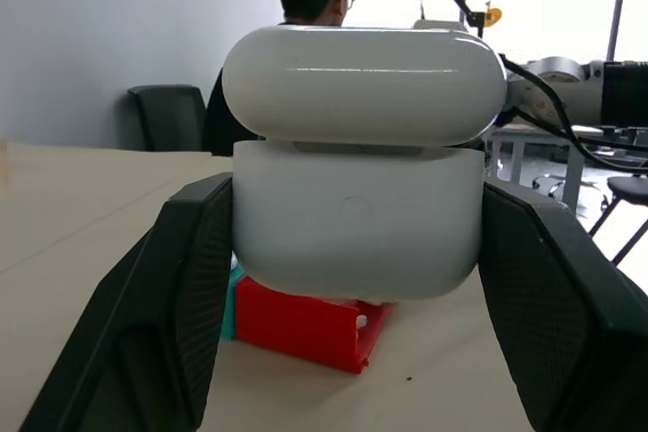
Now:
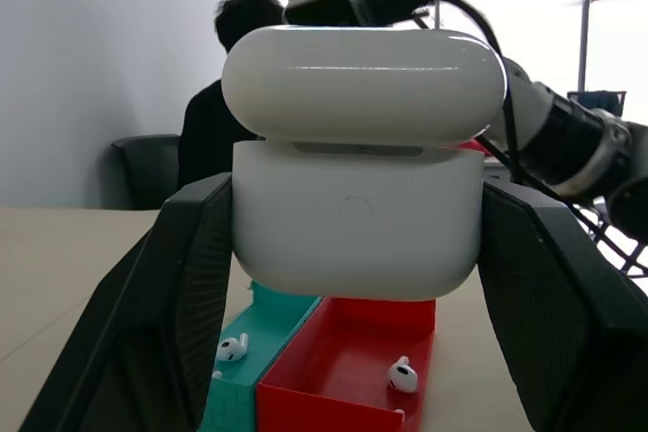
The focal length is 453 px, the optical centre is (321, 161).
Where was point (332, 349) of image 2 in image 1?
hidden
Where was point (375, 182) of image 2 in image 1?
moved
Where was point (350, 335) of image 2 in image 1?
hidden
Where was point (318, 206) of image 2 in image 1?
moved
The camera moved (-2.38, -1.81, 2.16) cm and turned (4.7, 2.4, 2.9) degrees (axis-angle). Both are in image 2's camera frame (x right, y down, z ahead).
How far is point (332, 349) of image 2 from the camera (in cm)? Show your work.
Same point in image 1: hidden, so can't triangulate
Depth by eye ≈ 32.1 cm
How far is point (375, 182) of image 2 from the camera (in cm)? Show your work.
Same point in image 1: it moved, so can't triangulate
Depth by eye ≈ 8.6 cm
